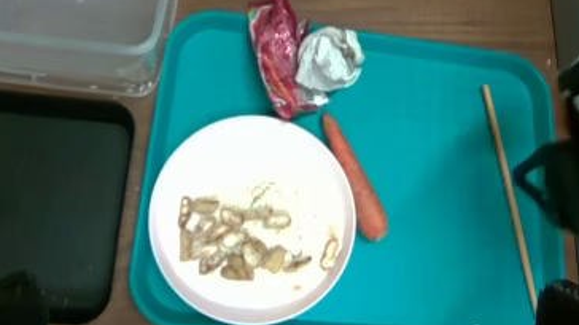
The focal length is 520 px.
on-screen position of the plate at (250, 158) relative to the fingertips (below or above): above
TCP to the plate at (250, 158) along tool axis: 0.35 m
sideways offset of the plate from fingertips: left 0.04 m
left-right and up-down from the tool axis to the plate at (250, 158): left 0.04 m and down 0.18 m
